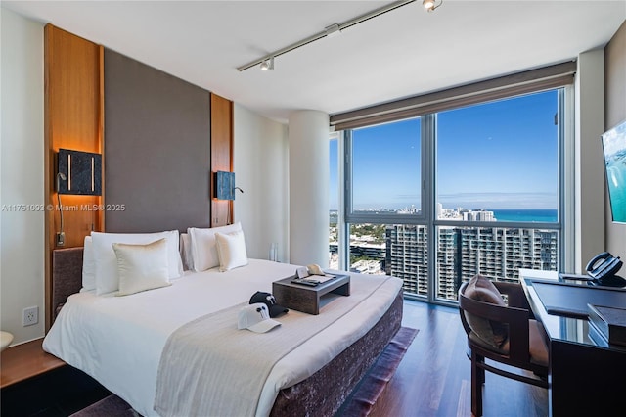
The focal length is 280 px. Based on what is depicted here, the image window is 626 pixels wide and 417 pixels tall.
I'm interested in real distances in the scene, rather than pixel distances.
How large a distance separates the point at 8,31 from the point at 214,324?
104 inches

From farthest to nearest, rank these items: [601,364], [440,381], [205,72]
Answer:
[205,72]
[440,381]
[601,364]

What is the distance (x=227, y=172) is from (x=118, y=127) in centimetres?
127

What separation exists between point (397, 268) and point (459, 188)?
4.69 ft

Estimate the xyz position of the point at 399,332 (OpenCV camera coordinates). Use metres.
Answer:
(0.90, 1.29, 2.88)

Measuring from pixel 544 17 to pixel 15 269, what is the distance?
14.5 feet

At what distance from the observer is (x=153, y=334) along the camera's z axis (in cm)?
158

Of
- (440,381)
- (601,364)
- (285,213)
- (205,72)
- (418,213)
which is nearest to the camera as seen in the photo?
(601,364)

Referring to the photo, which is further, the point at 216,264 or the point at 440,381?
the point at 216,264

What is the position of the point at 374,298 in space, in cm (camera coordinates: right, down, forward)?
(48, 71, 218)

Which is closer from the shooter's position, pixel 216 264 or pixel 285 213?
pixel 216 264

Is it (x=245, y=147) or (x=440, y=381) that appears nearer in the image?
(x=440, y=381)

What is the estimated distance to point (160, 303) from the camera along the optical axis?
194cm

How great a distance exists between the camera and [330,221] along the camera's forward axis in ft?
15.1

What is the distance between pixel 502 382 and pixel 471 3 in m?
2.77

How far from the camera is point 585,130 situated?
2514 millimetres

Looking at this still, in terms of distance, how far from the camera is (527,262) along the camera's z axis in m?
3.21

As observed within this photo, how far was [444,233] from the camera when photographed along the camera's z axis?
374 cm

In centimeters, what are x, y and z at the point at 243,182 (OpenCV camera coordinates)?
(-101, -37, 399)

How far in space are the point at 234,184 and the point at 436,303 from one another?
319 cm

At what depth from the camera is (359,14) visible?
6.81 feet

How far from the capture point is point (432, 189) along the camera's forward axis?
373 cm

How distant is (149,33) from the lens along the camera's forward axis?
2.31 meters
